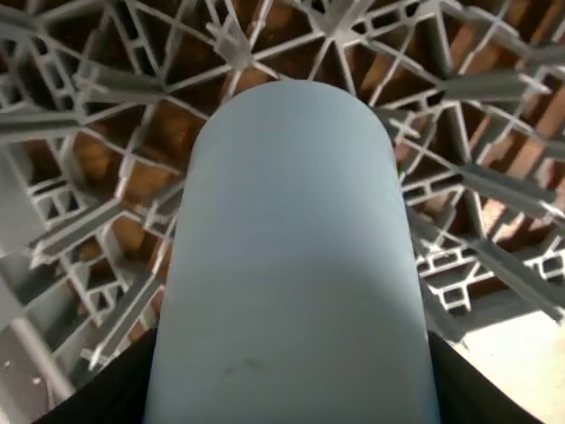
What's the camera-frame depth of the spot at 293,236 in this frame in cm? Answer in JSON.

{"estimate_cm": 7.5}

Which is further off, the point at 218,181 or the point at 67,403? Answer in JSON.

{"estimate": "point at 218,181"}

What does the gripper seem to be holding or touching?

A smooth, pale blue-grey rounded object

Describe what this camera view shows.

A smooth, pale blue-grey object with a rounded top is close to the camera in the lower middle of the view. Behind it is a grey rack with an open lattice and upright prongs, much like a dishwasher rack. Brownish surfaces show through the gaps, and there is a bright patch at the lower right.

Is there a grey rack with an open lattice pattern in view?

Yes, a grey lattice rack fills much of the background.

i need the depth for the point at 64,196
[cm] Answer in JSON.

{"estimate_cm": 23.7}

